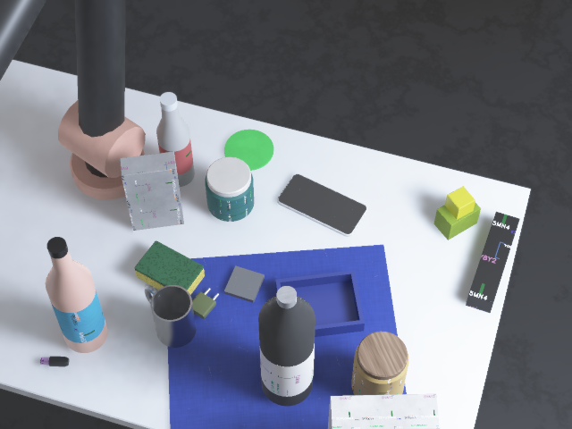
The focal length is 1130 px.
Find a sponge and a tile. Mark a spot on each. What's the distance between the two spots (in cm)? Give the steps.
Sponge: pixel (169, 268), depth ≈ 202.2 cm
Tile: pixel (244, 284), depth ≈ 203.2 cm
Difference in the image plane ≈ 13.7 cm
Depth difference = 203.2 - 202.2 = 1.0 cm
Total distance = √(difference in the image plane² + depth difference²) = √(13.7² + 1.0²) = 13.7 cm
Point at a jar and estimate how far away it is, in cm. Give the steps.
Position in the image: (230, 189)
Edges: (229, 157), (229, 221)
Size in pixels = 221 - 157 = 64 px
True size ≈ 11.9 cm
Depth = focal length × true size / size in pixels = 1130 × 11.9 / 64 = 210.1 cm
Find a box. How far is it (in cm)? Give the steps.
Position in the image: (492, 262)
Edges: (481, 258), (504, 265)
Size in pixels = √((504 - 481)² + (265 - 258)²) = 24 px
True size ≈ 4.4 cm
Depth = focal length × true size / size in pixels = 1130 × 4.4 / 24 = 207.2 cm
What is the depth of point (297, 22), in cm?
321.4
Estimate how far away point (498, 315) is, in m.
2.011
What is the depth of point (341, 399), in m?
1.713
